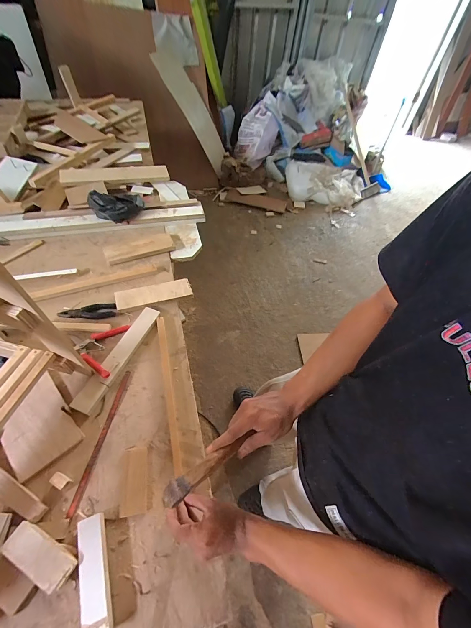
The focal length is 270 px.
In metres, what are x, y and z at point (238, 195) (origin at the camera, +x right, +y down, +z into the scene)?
(0.025, -1.100, 2.483)

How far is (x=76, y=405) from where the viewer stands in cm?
59.1

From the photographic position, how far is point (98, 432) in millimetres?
571

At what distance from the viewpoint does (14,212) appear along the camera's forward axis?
0.953 metres

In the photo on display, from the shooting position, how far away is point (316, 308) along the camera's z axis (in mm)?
1777

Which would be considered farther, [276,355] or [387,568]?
[276,355]

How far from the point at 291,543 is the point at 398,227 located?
2.690 m

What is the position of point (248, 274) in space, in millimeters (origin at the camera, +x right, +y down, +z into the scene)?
(94, -282, 1920)

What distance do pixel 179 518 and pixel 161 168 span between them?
3.954 ft

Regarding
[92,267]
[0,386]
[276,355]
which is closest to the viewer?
[0,386]

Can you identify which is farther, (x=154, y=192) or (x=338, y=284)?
(x=338, y=284)

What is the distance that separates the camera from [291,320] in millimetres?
1713

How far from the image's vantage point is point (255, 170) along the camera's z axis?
2619 mm

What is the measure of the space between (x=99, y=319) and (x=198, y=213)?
0.535m

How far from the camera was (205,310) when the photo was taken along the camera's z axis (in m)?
1.691

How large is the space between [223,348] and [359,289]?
3.517 ft

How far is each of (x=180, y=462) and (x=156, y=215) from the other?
81.9 centimetres

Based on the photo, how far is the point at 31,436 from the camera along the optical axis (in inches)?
21.64

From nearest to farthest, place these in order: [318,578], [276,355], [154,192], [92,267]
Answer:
[318,578]
[92,267]
[154,192]
[276,355]

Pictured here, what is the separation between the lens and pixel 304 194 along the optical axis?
2.591 m

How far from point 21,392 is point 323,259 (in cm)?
198.6

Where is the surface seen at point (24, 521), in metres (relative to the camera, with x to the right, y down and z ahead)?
(-0.362, 0.356, 0.461)

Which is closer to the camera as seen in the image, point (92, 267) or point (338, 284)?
point (92, 267)
